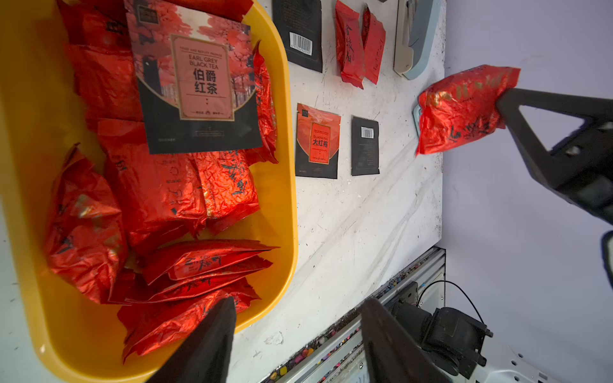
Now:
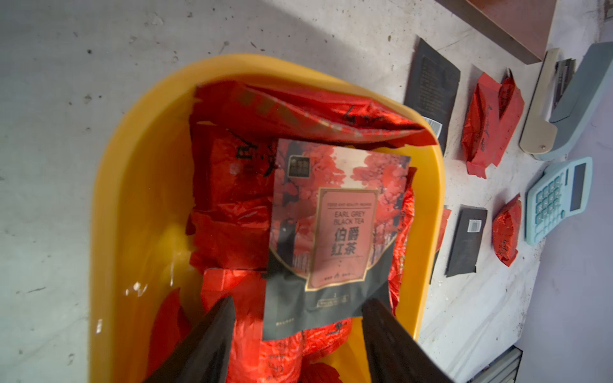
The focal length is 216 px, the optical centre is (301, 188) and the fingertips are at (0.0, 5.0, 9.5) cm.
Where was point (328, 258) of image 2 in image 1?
[193, 93]
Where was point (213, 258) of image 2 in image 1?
[102, 110]
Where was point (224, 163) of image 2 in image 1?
[96, 33]
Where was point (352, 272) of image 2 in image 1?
[221, 111]
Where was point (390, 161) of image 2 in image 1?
[232, 26]
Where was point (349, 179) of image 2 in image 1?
[196, 32]
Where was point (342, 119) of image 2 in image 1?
out of view
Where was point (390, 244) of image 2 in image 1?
[252, 95]
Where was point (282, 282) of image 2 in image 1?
[156, 107]
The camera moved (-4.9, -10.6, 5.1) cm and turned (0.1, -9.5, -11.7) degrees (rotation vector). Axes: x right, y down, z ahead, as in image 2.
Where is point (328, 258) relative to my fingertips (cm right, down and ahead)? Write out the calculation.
In image 1: (193, 93)
Lens distortion: small
Without the rotation = (193, 93) rotated by (-0.1, 9.5, 11.7) degrees = (254, 84)
Disparity in y = 84 − 258 = -174 px
Pixels from centre = 84 − 188 = -104 px
Depth = (focal length × move down − pixels from centre × move ahead) / disparity = (216 × (-10.6) − (-104) × 5.1) / (-174) = (-2289.6 − (-530.4)) / (-174) = -1759.2 / (-174) = 10.1 cm
Right of the camera ≈ 1.3 cm
Down from the camera ≈ 3.1 cm
Offset = (right, down, depth) − fingertips = (1.3, 3.1, 10.1) − (0.0, 5.0, 9.5) = (1.3, -1.9, 0.6) cm
Between the fingers? maybe
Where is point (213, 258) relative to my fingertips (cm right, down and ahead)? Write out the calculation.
In image 1: (102, 110)
Lens distortion: small
Without the rotation = (102, 110) rotated by (-0.1, 9.5, 11.7) degrees = (176, 89)
Disparity in y = 89 − 258 = -169 px
Pixels from centre = 89 − 188 = -99 px
Depth = (focal length × move down − pixels from centre × move ahead) / disparity = (216 × (-10.6) − (-99) × 5.1) / (-169) = (-2289.6 − (-504.9)) / (-169) = -1784.7 / (-169) = 10.6 cm
Right of the camera ≈ -4.3 cm
Down from the camera ≈ 3.2 cm
Offset = (right, down, depth) − fingertips = (-4.3, 3.2, 10.6) − (0.0, 5.0, 9.5) = (-4.3, -1.8, 1.1) cm
Between the fingers? no
